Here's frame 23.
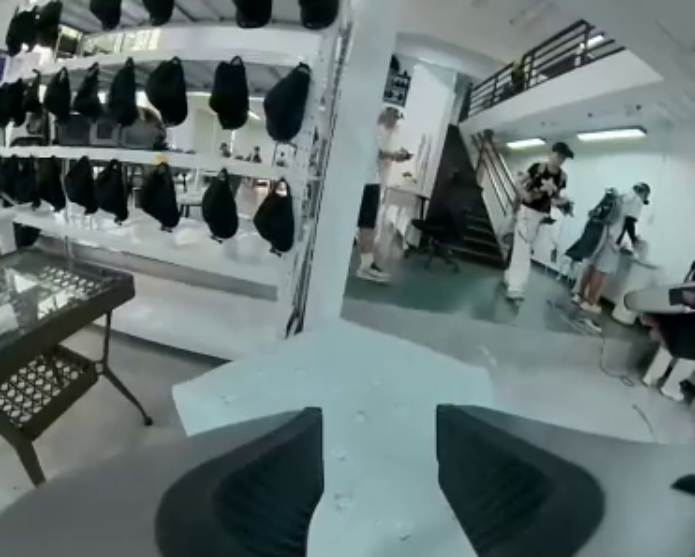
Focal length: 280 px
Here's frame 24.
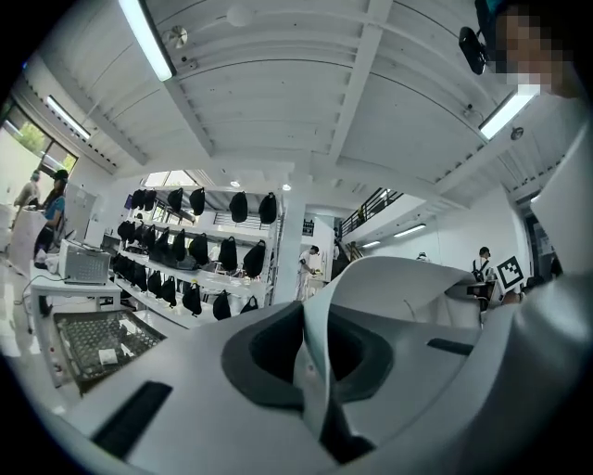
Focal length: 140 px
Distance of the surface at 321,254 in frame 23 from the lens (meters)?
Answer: 1.58 m.
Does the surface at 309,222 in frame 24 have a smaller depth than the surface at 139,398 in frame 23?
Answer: No.
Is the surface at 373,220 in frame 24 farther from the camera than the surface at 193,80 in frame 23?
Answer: Yes.
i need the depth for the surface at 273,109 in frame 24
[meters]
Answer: 1.25 m.
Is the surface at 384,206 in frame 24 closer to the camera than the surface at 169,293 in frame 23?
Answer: No.
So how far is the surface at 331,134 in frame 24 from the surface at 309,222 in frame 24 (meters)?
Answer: 6.66 m.
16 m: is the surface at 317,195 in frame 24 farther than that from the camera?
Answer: No.
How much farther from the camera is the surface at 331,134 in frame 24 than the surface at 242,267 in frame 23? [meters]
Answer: 0.36 m.
